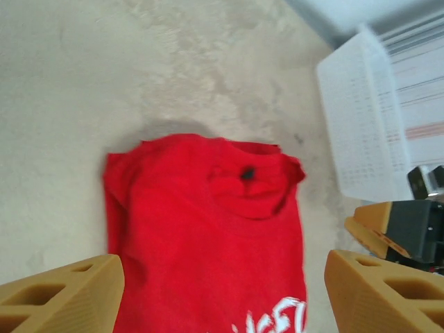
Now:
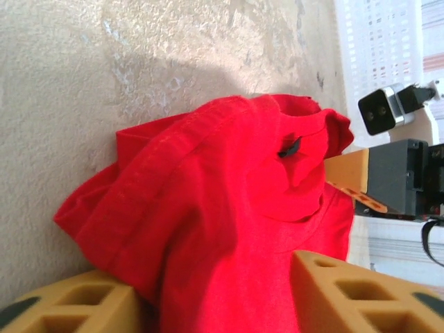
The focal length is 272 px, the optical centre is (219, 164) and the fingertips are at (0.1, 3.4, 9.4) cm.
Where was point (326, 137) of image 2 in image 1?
[277, 171]
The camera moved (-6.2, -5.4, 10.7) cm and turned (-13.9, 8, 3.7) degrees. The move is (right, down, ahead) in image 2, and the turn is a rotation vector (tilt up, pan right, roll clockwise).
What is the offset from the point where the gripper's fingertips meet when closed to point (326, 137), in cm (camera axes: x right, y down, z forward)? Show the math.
In image 1: (277, 171)
Lens distortion: small
With the camera's turn undone = (277, 171) rotated by (13.9, -8, -3.7) degrees = (237, 102)
Disparity in x = 237 − 326 = -89 px
Pixels from centre = 237 − 219 = 18 px
Depth = (focal length × move right − pixels from centre × move ahead) ÷ disparity = (272 × (-6.2) − 18 × 10.7) ÷ (-89) = (-1686.4 − 192.6) ÷ (-89) = -1879 ÷ (-89) = 21.1 cm
Right of the camera = (x − centre x) × depth ÷ focal length = (326 − 219) × 21.1 ÷ 272 = 8.3 cm
Down from the camera = (y − centre y) × depth ÷ focal length = (137 − 164) × 21.1 ÷ 272 = -2.1 cm
From the fingertips = (right, down, depth) − fingertips = (8.3, -2.1, 21.1) − (0.1, 3.4, 9.4) = (8.2, -5.5, 11.7) cm
Is that point where the fingertips would close? no
